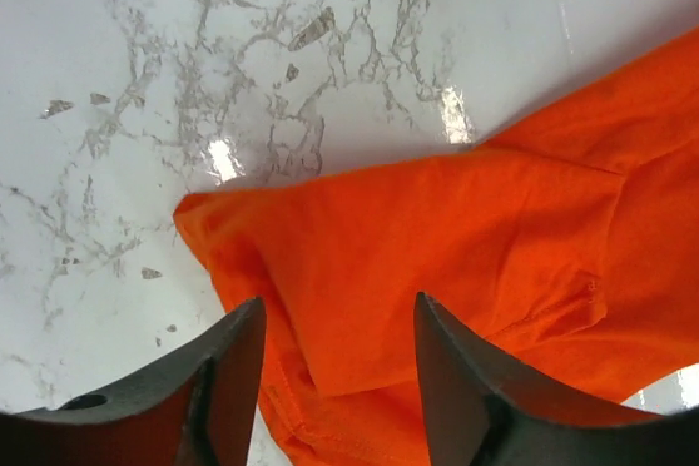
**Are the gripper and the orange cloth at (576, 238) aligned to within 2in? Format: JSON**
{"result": false}

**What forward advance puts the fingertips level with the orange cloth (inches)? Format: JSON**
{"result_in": 3.0}

